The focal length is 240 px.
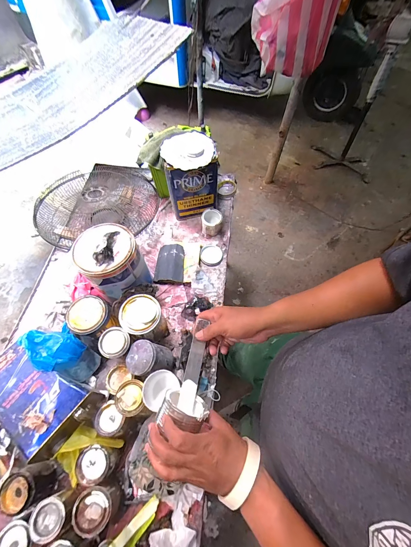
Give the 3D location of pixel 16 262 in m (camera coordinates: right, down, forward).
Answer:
(-1.296, -0.074, 1.675)

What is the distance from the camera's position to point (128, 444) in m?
0.605

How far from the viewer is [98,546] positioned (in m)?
0.490

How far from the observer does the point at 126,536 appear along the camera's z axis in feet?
1.642

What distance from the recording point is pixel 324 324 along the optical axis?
1.347 ft

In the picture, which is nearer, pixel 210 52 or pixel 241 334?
pixel 241 334

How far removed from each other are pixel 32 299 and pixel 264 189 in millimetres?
1767

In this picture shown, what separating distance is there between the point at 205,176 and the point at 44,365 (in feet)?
2.202

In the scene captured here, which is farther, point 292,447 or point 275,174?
point 275,174

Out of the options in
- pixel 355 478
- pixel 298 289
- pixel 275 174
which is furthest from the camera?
pixel 275 174

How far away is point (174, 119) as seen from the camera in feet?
7.621

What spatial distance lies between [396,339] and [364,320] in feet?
0.377

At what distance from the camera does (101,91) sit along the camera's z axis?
2.949ft

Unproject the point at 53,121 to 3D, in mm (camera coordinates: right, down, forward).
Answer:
(-564, -564, 908)

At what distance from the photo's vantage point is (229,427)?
14.84 inches

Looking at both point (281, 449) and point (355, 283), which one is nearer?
point (281, 449)

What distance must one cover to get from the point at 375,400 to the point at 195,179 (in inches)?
27.87

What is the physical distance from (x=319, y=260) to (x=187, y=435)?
1.617m

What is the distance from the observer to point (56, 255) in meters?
0.869

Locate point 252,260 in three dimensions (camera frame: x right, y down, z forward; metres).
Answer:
(0.323, -0.092, 1.674)

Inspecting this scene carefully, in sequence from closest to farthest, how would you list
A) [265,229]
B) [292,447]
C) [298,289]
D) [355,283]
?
[292,447]
[355,283]
[298,289]
[265,229]

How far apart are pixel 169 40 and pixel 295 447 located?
124.9 centimetres

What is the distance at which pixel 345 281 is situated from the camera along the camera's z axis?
0.412 m
